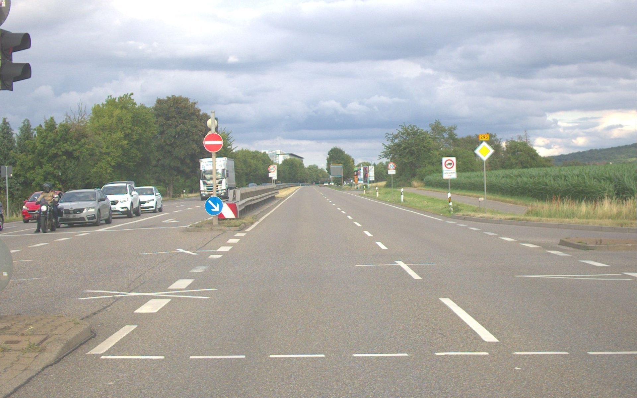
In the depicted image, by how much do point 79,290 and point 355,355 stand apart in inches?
290

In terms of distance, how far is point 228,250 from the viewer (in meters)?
25.0

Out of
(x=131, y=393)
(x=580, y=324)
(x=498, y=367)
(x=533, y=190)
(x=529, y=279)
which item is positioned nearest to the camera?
(x=131, y=393)

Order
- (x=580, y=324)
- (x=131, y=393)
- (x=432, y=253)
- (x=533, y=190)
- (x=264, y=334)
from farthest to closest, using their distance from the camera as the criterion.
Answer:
1. (x=533, y=190)
2. (x=432, y=253)
3. (x=580, y=324)
4. (x=264, y=334)
5. (x=131, y=393)

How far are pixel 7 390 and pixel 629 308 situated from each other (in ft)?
26.8

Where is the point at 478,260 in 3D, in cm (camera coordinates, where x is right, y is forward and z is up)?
(312, 2183, -125)

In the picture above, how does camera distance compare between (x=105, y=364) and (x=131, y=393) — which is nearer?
(x=131, y=393)

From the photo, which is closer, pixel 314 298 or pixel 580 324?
pixel 580 324

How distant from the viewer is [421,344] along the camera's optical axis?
1055cm

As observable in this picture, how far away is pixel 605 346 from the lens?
1049cm

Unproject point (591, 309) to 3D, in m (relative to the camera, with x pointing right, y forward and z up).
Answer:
(3.31, 13.68, -1.37)

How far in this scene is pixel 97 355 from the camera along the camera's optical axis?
992cm

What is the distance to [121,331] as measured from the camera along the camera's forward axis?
11.5 meters

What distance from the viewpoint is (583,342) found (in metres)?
10.8

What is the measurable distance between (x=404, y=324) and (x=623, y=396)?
4.32 meters

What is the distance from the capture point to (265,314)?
13158mm

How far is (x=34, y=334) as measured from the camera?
1042 cm

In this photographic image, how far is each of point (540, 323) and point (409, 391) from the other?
434cm

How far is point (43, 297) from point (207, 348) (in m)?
5.49

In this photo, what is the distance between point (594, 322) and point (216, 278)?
715 centimetres

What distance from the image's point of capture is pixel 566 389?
27.3 feet

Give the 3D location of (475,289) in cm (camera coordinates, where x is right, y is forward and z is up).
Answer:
(225, 1605, -133)
